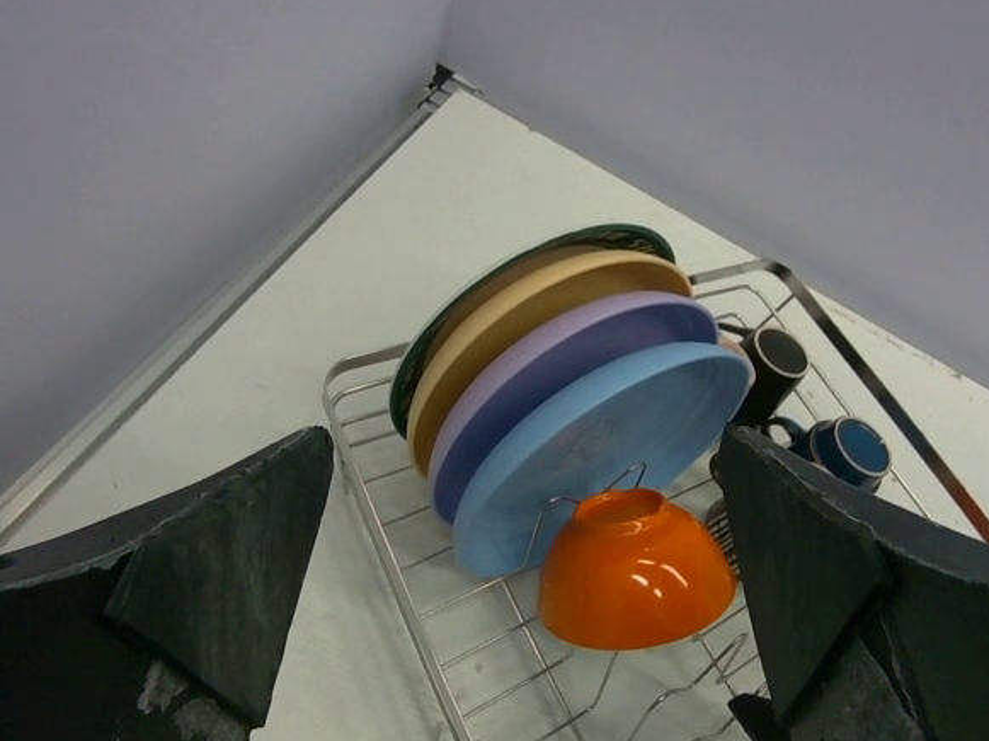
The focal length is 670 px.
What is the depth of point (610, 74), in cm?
69.0
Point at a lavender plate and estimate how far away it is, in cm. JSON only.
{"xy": [615, 327], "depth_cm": 32.6}
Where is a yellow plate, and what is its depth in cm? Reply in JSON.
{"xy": [581, 278], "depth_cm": 32.7}
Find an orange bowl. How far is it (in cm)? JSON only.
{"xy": [637, 576], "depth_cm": 34.9}
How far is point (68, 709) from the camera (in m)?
0.069
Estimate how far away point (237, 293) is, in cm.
50.5
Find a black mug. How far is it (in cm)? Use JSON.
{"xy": [777, 355], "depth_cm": 50.1}
